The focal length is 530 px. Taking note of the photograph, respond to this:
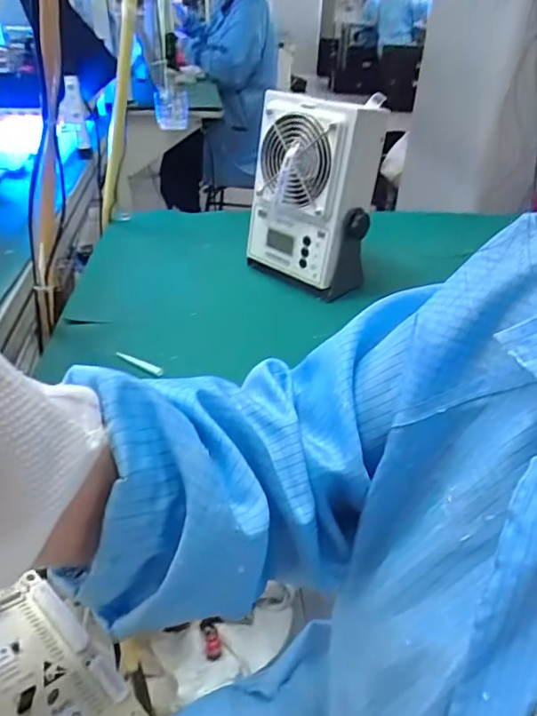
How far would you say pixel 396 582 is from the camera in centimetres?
27.2

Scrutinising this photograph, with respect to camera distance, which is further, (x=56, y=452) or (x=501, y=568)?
(x=501, y=568)

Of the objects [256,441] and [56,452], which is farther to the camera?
[256,441]

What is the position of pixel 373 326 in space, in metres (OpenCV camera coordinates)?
(0.066, -0.020, 0.332)

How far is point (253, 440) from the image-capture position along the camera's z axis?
0.26 m

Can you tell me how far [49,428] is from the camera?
0.514ft

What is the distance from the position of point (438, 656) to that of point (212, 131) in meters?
2.25

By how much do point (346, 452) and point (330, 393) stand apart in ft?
0.12

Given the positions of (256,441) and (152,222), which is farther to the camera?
(152,222)

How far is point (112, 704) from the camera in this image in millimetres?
224

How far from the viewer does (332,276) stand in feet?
2.41

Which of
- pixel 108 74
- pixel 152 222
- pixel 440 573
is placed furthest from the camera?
pixel 108 74

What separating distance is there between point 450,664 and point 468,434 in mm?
102

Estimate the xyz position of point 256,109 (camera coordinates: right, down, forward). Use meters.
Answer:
(-0.054, -1.112, 2.389)

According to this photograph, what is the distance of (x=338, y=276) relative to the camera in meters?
0.74

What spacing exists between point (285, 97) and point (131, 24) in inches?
10.39

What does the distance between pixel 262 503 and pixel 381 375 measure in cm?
11.1

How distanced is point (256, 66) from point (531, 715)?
254.8 centimetres

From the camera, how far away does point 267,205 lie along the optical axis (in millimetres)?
743

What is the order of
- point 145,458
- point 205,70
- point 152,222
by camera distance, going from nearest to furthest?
point 145,458
point 152,222
point 205,70

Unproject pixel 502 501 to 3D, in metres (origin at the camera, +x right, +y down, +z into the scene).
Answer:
(0.102, 0.063, 0.233)

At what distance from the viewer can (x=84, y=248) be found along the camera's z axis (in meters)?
1.89

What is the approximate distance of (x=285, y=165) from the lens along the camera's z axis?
0.69m
